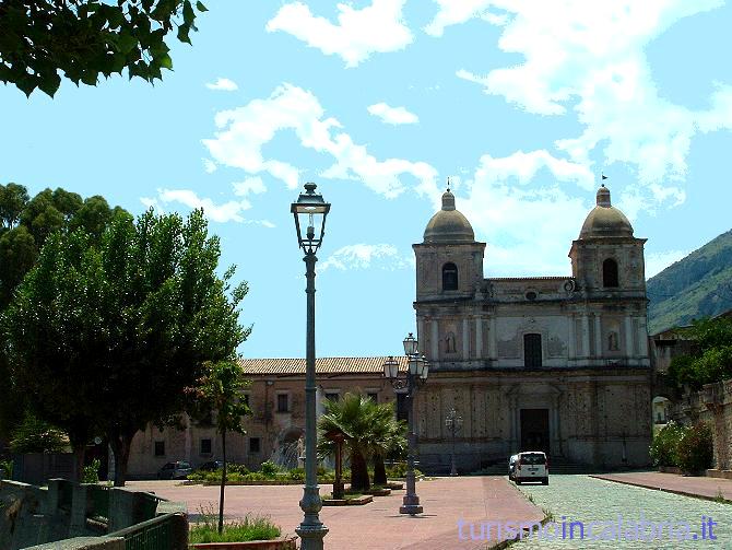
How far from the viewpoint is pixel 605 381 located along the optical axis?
55.8 metres

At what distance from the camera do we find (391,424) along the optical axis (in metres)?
30.6

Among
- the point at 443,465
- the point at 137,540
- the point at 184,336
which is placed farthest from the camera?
the point at 443,465

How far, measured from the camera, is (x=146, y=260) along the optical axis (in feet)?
86.6

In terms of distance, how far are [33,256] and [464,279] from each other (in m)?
29.0

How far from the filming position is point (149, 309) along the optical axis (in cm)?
2430

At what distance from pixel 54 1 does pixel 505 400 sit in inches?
2033

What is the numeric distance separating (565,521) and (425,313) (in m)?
38.4

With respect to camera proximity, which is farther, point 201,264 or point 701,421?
point 701,421

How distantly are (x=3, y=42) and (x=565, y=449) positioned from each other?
52740 millimetres

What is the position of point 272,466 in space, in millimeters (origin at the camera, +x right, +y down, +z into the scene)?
(-4276, 8753, 45000)

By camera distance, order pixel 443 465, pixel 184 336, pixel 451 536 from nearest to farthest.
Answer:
pixel 451 536 < pixel 184 336 < pixel 443 465

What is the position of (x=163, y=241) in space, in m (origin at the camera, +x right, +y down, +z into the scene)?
(-5.49, -0.92, 26.62)

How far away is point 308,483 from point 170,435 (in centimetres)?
5054

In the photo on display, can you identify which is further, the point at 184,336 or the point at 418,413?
the point at 418,413

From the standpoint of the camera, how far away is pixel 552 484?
1505 inches

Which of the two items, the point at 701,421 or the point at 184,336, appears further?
the point at 701,421

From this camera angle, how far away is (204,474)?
149ft

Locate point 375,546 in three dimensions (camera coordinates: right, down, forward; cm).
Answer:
(14, 414, 1502)

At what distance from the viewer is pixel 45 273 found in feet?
85.9

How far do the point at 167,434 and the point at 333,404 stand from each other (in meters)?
32.3

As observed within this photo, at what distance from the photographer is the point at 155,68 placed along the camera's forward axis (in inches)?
267

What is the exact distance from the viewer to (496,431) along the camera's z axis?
5625 centimetres
